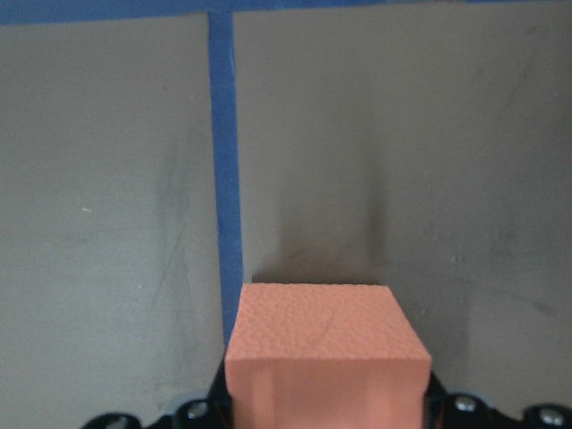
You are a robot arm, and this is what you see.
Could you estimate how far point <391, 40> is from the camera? 15 centimeters
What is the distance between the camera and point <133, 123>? 17 centimeters
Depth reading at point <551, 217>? 16 centimeters
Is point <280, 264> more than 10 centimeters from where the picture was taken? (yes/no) yes
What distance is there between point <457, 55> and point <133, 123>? 13 centimeters
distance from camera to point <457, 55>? 15 centimeters
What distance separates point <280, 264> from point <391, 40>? 10 centimeters
